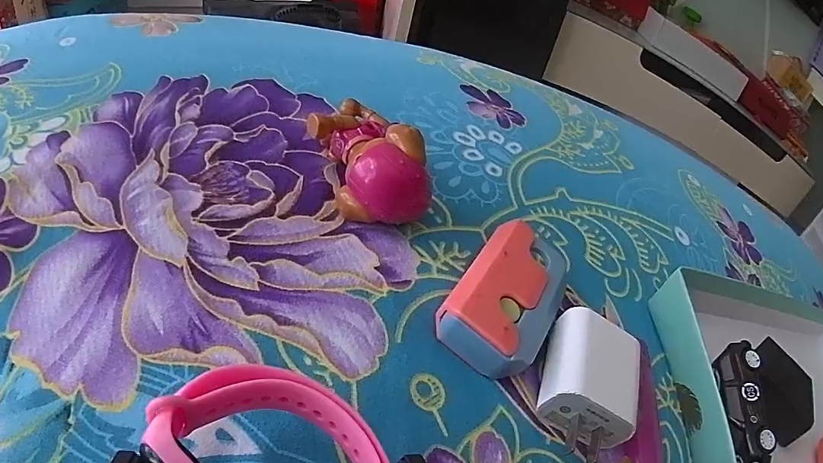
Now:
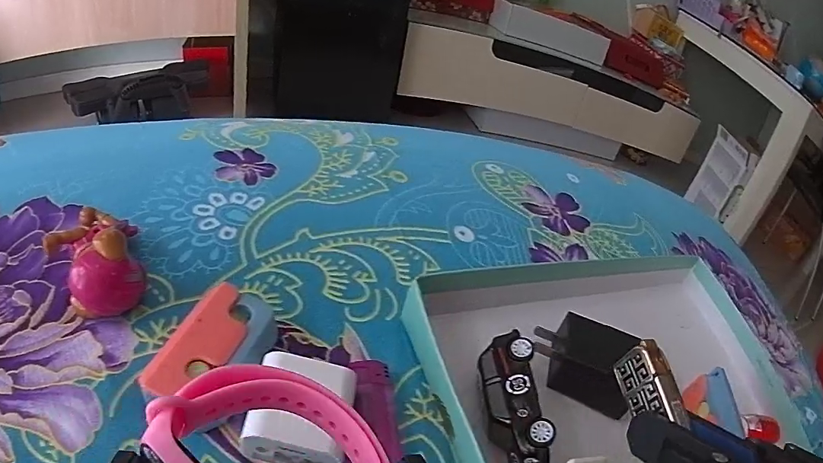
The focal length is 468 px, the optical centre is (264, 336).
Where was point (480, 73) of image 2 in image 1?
[624, 78]
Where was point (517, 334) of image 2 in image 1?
[748, 345]
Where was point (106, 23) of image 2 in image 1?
out of view
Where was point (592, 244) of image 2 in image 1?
[764, 278]
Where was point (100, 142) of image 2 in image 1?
[320, 42]
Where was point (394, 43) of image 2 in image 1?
[549, 27]
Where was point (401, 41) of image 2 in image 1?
[555, 28]
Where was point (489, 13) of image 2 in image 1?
[640, 21]
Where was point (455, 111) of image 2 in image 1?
hidden
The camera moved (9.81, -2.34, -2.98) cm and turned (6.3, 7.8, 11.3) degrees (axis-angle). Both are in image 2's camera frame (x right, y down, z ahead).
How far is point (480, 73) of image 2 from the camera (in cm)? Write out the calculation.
Same point in image 1: (624, 78)
Lens distortion: too large to triangulate
Depth by eye: about 108.4 cm
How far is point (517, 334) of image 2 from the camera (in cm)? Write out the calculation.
Same point in image 1: (748, 345)
Lens distortion: too large to triangulate
Depth by eye: about 19.8 cm
